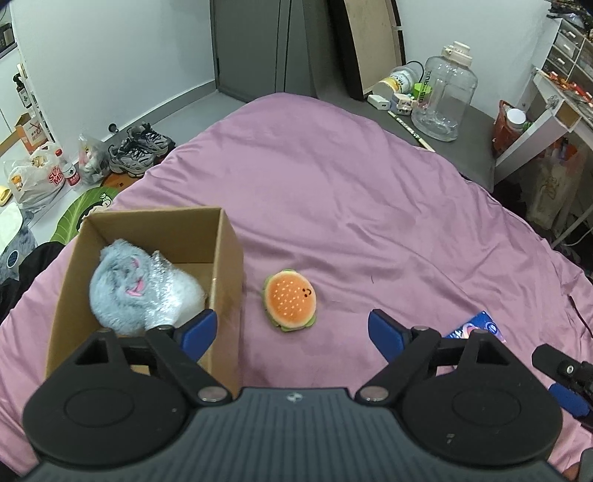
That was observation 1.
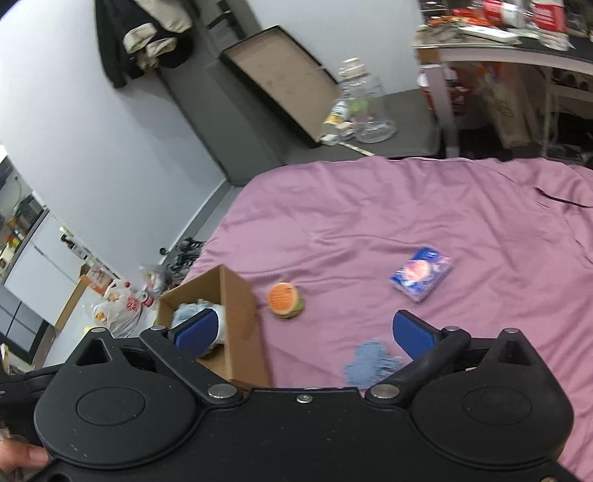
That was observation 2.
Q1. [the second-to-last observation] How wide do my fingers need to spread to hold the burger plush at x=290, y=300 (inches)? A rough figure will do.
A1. Approx. 2 inches.

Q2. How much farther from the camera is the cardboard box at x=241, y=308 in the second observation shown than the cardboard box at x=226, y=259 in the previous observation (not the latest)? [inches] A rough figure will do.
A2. 7 inches.

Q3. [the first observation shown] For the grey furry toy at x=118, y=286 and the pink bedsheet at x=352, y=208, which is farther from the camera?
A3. The pink bedsheet.

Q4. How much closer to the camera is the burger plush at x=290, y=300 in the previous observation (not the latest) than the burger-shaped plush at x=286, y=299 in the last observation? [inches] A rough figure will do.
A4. 6 inches.

